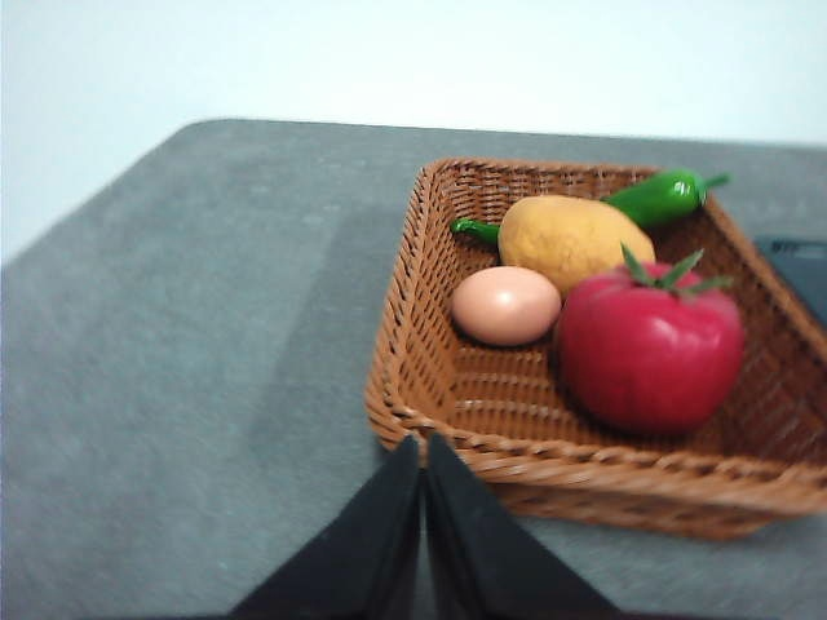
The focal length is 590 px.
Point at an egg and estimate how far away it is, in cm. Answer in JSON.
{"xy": [507, 305], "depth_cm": 30.5}
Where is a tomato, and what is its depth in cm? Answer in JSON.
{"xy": [649, 349], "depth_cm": 23.6}
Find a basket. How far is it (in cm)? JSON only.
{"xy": [427, 388], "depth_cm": 26.5}
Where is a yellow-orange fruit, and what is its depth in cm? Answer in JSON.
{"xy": [573, 239], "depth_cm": 33.0}
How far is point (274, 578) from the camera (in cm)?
7.4
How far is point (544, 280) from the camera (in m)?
0.316
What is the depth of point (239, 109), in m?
0.712
